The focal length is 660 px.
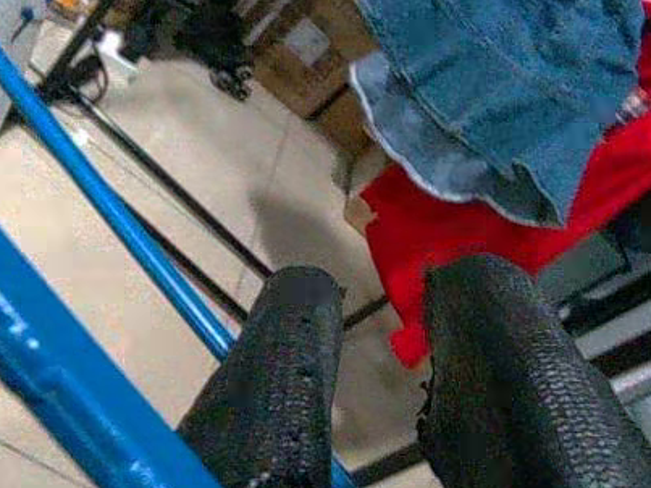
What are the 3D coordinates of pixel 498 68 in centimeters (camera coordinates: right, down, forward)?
(22.7, -23.0, 84.5)

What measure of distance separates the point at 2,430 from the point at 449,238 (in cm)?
61.7

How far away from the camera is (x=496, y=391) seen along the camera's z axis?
0.068 meters

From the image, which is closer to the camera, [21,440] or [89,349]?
[89,349]

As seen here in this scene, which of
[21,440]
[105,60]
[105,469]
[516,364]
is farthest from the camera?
[105,60]

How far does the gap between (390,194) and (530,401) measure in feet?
3.304

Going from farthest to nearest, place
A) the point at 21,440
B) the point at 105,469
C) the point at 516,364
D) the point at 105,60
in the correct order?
the point at 105,60 > the point at 21,440 > the point at 516,364 > the point at 105,469

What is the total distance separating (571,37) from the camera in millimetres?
811

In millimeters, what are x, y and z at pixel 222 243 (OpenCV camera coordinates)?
(-187, -2, 1182)

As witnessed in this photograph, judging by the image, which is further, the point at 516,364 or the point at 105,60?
the point at 105,60

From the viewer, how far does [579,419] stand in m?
0.060

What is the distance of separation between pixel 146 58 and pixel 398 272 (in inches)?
28.36

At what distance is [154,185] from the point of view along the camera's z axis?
1145 mm

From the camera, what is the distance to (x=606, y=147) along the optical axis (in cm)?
80.9

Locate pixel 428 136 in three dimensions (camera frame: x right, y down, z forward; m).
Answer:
(0.141, -0.147, 0.886)

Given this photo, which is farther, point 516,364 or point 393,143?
point 393,143

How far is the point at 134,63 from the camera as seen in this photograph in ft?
4.037

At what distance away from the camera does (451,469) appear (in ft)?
0.252

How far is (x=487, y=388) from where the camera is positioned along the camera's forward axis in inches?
2.73

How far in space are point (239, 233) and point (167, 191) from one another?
6.29 inches

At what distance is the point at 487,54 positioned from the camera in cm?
85.8

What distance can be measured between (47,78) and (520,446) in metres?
1.094
